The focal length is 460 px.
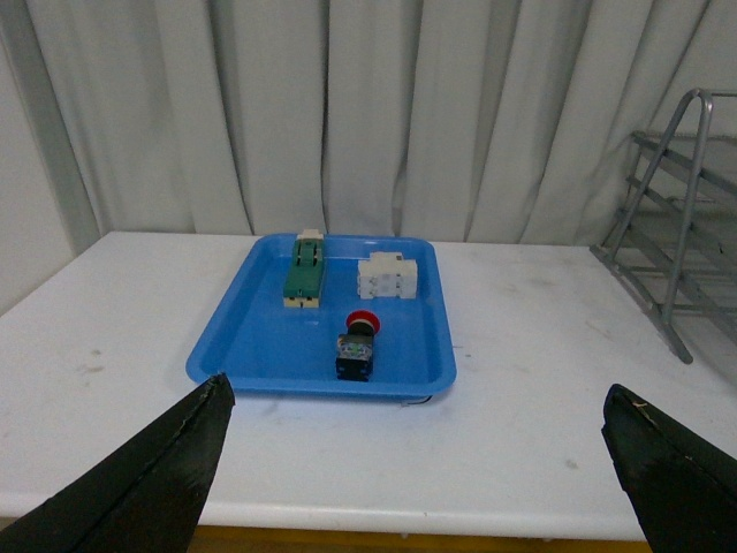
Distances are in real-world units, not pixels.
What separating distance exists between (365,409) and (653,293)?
0.427 metres

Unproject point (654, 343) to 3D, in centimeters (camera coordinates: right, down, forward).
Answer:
(33.2, 7.0, 52.9)

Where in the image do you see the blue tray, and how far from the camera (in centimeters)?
(266, 347), 51.4 centimeters

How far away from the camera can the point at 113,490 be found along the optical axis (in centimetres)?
6.6

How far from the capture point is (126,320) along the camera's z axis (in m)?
0.552

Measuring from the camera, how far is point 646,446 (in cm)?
8.5

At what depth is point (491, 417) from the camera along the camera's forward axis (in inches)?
17.01

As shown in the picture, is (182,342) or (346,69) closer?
(182,342)

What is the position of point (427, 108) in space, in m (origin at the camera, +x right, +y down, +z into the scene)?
(0.079, -0.232, 0.610)

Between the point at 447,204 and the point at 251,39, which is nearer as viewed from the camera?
the point at 251,39

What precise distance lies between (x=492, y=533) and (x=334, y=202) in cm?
49.9

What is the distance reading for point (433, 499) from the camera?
0.359 meters

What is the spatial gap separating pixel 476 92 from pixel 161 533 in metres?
0.627

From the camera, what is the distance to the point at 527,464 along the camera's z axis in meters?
0.387

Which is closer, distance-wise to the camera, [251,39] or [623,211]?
[251,39]

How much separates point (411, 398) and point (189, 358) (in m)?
0.217

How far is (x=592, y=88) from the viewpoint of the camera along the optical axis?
1.945 feet

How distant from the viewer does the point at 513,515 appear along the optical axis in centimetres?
34.9
